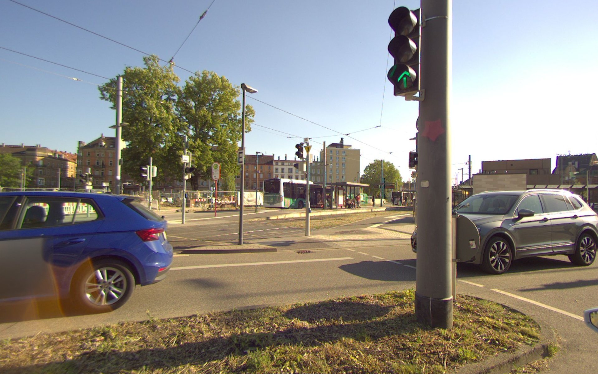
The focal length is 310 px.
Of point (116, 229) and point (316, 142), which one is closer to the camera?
point (116, 229)

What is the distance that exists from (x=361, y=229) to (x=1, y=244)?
1145 cm

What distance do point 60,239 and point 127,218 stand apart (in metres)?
0.71

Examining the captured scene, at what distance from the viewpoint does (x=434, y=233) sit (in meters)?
3.14

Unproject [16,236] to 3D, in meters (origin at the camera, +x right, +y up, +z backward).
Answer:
(-3.17, -0.50, -3.41)

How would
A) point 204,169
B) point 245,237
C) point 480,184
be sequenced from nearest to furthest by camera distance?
point 245,237 < point 480,184 < point 204,169

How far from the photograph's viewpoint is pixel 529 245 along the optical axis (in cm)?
629

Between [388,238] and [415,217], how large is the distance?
800 centimetres

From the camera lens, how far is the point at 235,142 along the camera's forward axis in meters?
55.8

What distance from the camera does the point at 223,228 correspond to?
13888 mm

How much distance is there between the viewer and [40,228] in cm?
353

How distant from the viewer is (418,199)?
323 cm

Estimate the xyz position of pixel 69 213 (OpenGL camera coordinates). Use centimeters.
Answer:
(-348, -35, -460)

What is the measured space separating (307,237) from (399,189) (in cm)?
5846

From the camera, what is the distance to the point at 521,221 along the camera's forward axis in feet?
20.6

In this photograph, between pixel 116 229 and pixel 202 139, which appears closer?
pixel 116 229

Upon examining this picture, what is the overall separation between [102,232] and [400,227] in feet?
40.5

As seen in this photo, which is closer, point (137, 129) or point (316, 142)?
point (316, 142)

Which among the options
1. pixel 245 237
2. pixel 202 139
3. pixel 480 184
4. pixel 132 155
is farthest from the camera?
pixel 202 139

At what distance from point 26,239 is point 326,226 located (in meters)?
12.1

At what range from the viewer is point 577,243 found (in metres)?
6.97

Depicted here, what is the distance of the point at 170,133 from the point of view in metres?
41.5

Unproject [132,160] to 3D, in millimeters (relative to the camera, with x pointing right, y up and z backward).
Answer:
(-23617, 3779, -42832)
